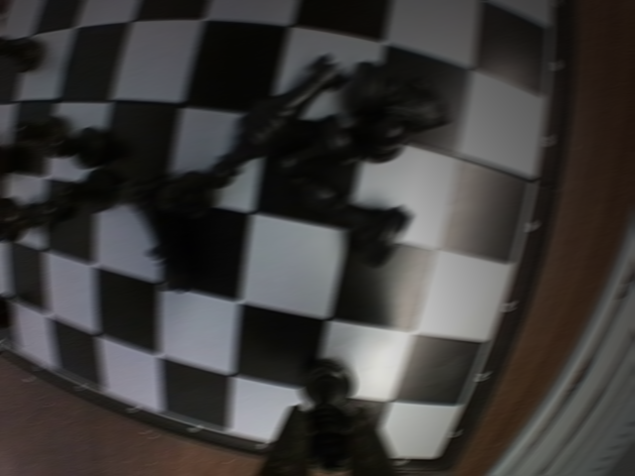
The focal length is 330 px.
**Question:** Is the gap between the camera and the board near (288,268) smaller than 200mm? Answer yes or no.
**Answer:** yes

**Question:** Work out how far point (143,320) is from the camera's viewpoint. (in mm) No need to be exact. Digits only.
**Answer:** 115

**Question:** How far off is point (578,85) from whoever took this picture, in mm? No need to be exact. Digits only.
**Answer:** 110

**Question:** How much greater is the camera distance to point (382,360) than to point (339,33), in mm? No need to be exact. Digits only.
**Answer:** 23

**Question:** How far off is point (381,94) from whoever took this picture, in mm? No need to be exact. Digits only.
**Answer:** 85

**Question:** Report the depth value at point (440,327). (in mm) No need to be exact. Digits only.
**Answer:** 115

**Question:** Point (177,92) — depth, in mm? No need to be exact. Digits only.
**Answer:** 98

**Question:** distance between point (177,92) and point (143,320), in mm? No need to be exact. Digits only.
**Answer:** 86

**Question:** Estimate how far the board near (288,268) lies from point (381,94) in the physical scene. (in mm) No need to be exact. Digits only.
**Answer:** 62

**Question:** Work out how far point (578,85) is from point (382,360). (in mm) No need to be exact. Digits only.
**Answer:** 149

